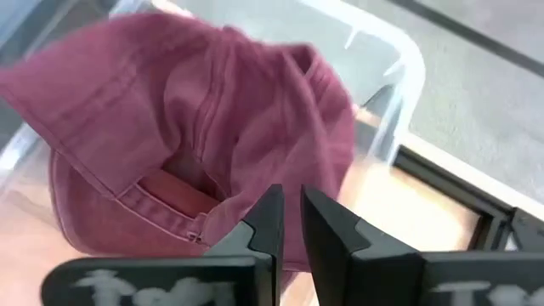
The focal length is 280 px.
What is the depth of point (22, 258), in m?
0.270
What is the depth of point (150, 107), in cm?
16.3
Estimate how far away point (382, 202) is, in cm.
29.4
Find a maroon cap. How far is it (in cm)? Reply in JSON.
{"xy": [185, 115], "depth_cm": 17.1}
